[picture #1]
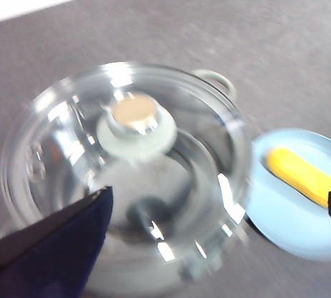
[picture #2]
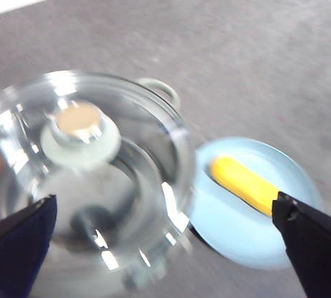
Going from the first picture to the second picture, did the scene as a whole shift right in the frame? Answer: no
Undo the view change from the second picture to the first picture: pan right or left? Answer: right
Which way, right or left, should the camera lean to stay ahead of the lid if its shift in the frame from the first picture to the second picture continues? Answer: left
